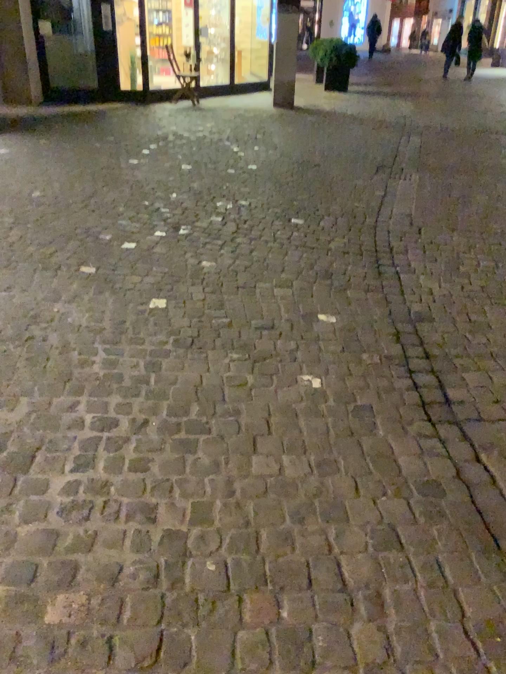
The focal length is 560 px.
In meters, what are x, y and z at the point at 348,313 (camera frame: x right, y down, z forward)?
(0.50, -0.08, 2.88)

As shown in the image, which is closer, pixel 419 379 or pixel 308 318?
pixel 419 379

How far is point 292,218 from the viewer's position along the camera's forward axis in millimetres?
4215

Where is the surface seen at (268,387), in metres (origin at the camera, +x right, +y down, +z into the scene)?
(0.07, 0.23, 2.26)

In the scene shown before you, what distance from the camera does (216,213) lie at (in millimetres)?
4199

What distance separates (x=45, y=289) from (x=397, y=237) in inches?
96.0

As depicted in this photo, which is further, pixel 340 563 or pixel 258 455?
pixel 258 455

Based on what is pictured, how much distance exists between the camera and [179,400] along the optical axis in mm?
2133

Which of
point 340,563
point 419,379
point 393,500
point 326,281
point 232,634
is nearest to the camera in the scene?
point 232,634

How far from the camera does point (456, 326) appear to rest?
281 cm

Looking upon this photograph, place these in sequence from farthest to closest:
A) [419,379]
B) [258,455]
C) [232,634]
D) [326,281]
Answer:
1. [326,281]
2. [419,379]
3. [258,455]
4. [232,634]

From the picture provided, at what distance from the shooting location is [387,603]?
143 cm

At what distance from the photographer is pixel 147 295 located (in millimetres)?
2908

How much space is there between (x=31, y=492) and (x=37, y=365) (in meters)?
0.71

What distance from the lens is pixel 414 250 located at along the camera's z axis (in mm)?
3771

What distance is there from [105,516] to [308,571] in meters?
0.60

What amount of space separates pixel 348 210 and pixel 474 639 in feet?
11.7

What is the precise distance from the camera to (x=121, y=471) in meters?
1.77

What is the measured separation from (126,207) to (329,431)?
278 cm

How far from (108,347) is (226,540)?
1.13m

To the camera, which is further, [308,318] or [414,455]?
[308,318]

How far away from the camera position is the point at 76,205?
4156mm

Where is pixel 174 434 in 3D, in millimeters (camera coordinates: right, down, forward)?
(-274, 368, 1954)
